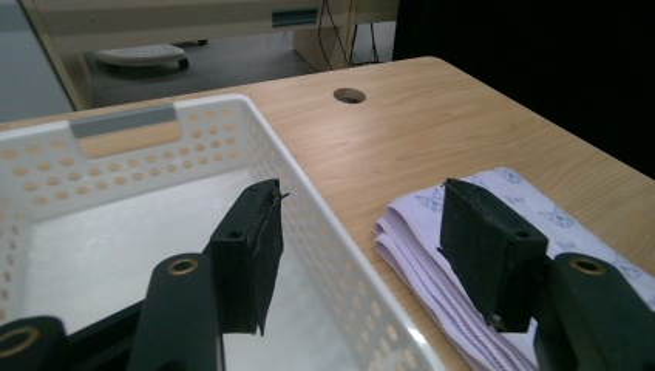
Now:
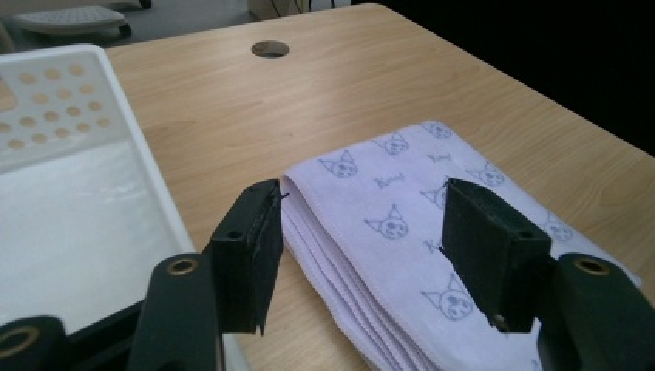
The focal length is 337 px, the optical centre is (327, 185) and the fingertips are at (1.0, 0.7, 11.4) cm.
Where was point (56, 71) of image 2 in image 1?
[213, 114]
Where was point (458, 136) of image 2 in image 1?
[527, 182]
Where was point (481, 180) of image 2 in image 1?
[552, 220]
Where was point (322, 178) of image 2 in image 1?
[420, 211]
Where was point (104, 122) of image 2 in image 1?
[233, 154]
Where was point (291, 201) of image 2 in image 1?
[393, 228]
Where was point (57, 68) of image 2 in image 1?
[214, 111]
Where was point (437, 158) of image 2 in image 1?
[513, 200]
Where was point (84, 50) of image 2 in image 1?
[235, 98]
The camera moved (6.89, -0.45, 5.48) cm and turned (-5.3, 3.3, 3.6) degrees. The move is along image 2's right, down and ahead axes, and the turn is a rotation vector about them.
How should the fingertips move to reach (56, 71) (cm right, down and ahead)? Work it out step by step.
Same point in image 1: (213, 114)
Lens distortion: small
With the camera's turn undone = (213, 114) rotated by (5.3, -3.3, -3.6) degrees = (182, 87)
Parallax in x = 182 - 56 = 126 px
Pixels from centre = 182 - 327 = -145 px
Depth = (focal length × move right - pixels from centre × move ahead) / parallax = (337 × 6.89 - (-145) × 5.48) / 126 = (2321.93 - (-794.6)) / 126 = 3116.53 / 126 = 24.7 cm
Right of the camera ≈ -20.1 cm
Down from the camera ≈ -8.5 cm
From the fingertips = (right, down, depth) - fingertips = (-20.1, -8.5, 24.7) - (1.0, 0.7, 11.4) = (-21.1, -9.2, 13.3) cm
Between the fingers? no
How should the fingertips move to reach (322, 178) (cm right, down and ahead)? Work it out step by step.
Same point in image 1: (420, 211)
Lens distortion: small
With the camera's turn undone = (420, 211) rotated by (5.3, -3.3, -3.6) degrees = (400, 174)
Parallax in x = 400 - 322 = 78 px
Pixels from centre = 400 - 327 = 73 px
Depth = (focal length × move right - pixels from centre × move ahead) / parallax = (337 × 6.89 - 73 × 5.48) / 78 = (2321.93 - 400.04) / 78 = 1921.89 / 78 = 24.6 cm
Right of the camera = (x - centre x) × depth / focal length = (322 - 327) × 24.6 / 337 = -0.4 cm
Down from the camera = (y - centre y) × depth / focal length = (178 - 185) × 24.6 / 337 = -0.5 cm
From the fingertips = (right, down, depth) - fingertips = (-0.4, -0.5, 24.6) - (1.0, 0.7, 11.4) = (-1.4, -1.2, 13.2) cm
Between the fingers? no
